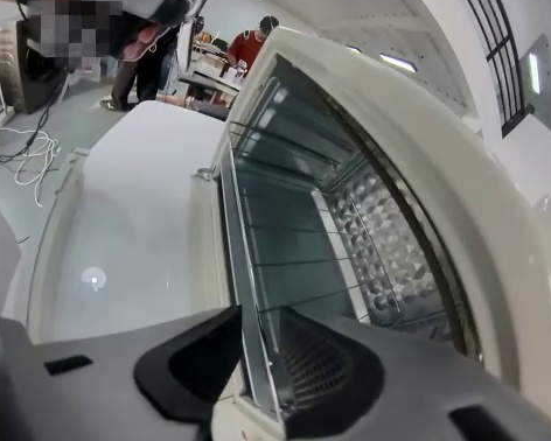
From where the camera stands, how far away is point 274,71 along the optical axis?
16.4 centimetres

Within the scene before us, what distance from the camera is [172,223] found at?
0.754ft

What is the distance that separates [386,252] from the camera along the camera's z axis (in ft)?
0.90

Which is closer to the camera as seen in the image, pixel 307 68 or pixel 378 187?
pixel 307 68

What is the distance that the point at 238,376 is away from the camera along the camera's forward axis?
159mm

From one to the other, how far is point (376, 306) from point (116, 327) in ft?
1.26

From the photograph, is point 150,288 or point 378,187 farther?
point 378,187

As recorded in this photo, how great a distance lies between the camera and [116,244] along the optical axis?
0.17 m

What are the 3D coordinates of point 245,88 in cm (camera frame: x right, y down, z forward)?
(-3.4, -16.4, 18.5)

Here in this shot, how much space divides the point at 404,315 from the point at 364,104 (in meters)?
0.31

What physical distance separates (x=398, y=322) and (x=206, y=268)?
1.028 feet

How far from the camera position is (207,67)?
4.829 feet

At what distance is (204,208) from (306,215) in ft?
0.58

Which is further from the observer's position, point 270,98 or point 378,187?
point 378,187

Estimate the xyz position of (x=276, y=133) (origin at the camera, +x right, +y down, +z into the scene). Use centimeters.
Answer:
(0.2, -12.6, 24.1)

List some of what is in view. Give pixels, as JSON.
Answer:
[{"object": "wire rack", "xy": [287, 266]}]

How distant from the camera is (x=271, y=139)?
0.25 metres

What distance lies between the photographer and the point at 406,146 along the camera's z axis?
5.1cm
